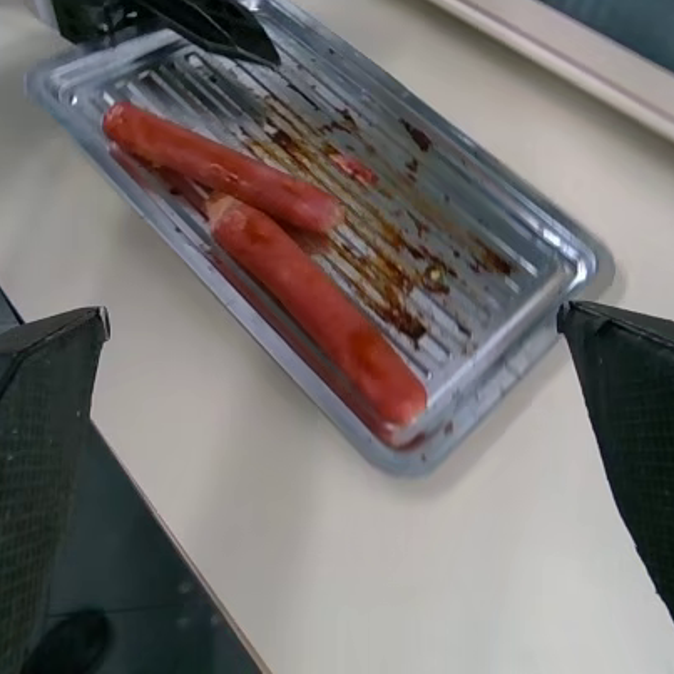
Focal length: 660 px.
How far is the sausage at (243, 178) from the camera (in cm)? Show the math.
Physical size ≈ 11.5 cm
Opposite edges: (104, 118), (340, 221)
Size in pixels = √((340 - 104)² + (221 - 118)²) = 257 px
Depth = focal length × physical size / size in pixels = 660 × 11.5 / 257 = 29.5 cm
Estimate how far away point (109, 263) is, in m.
0.29
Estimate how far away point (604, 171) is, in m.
0.33
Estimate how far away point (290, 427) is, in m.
0.24
